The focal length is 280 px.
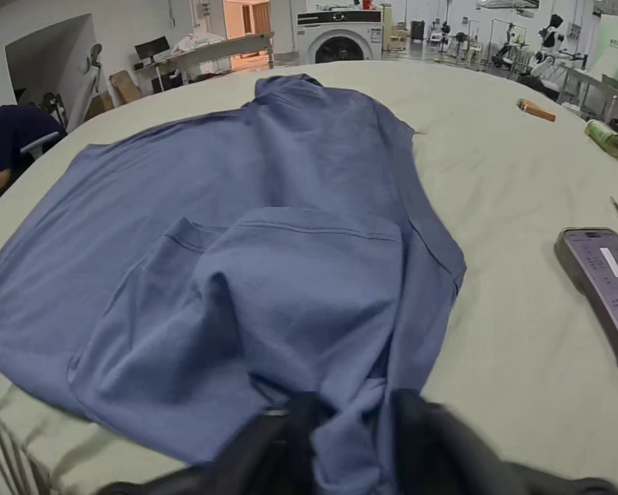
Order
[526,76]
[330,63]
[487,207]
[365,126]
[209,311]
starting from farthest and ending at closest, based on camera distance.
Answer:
[526,76], [330,63], [365,126], [487,207], [209,311]

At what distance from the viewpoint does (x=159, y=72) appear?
461.2 cm

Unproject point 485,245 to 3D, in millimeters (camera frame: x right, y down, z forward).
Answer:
(121, -4, 166)

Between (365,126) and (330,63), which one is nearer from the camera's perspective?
(365,126)

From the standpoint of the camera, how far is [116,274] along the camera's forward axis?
0.206m

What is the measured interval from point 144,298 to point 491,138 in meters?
0.411

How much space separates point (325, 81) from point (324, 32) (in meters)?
1.502

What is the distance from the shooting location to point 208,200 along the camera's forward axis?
25.8cm

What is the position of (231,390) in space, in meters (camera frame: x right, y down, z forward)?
(-0.042, 0.071, 0.127)

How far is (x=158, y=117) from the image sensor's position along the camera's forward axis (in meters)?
0.584

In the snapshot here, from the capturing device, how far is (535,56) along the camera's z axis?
9.045ft

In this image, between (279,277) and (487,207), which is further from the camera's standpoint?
(487,207)

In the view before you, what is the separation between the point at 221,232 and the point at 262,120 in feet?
0.726

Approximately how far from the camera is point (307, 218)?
0.142m

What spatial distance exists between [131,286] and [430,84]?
26.69 inches

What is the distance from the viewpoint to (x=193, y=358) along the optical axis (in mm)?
131

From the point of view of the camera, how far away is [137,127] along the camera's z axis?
570 mm

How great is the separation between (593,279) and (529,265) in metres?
0.050

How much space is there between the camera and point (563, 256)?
14.2 cm

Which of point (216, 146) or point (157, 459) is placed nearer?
point (157, 459)

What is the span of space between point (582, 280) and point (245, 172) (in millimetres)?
312

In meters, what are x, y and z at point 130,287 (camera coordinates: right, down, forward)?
(-0.136, 0.026, 0.184)

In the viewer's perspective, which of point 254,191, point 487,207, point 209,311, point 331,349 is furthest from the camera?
point 254,191
